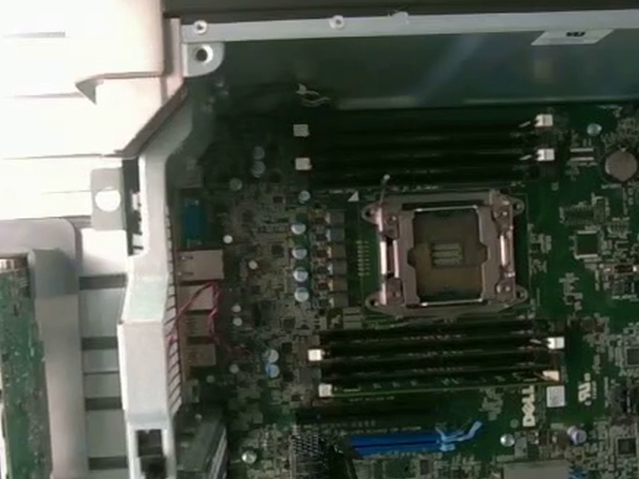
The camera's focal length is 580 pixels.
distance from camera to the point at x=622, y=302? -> That's 0.375 m.
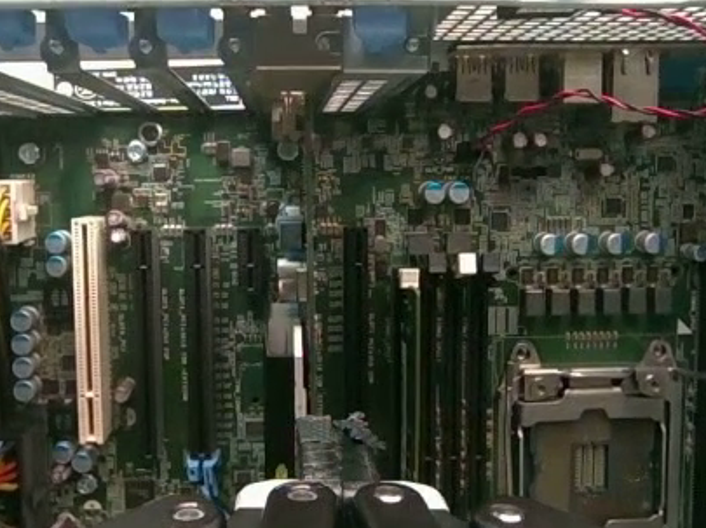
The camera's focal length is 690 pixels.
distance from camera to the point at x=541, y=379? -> That's 0.281 m.
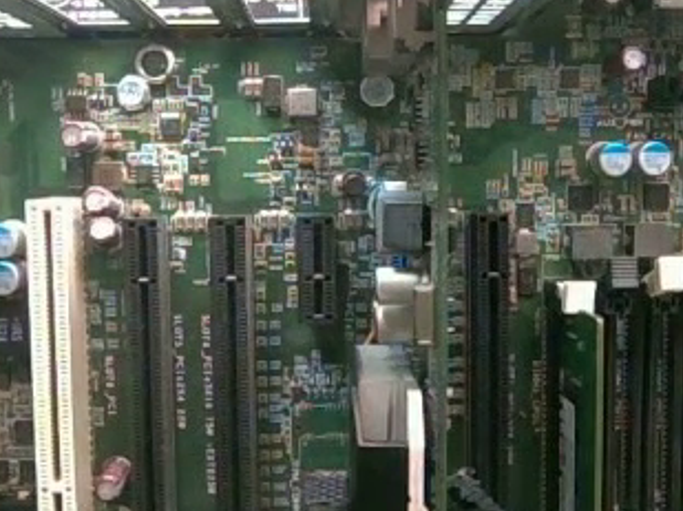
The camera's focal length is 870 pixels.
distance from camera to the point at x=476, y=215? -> That's 0.210 m.
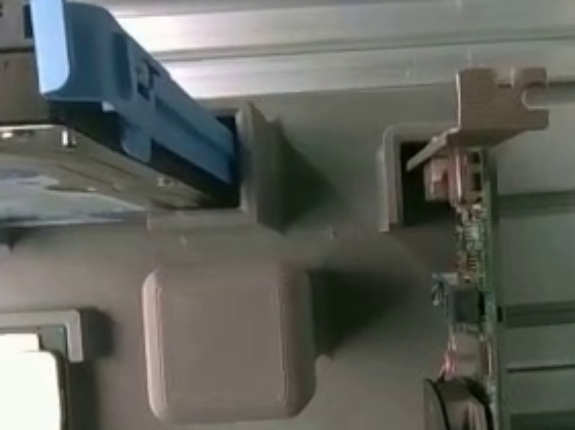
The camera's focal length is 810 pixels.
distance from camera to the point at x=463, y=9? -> That's 0.291 m.
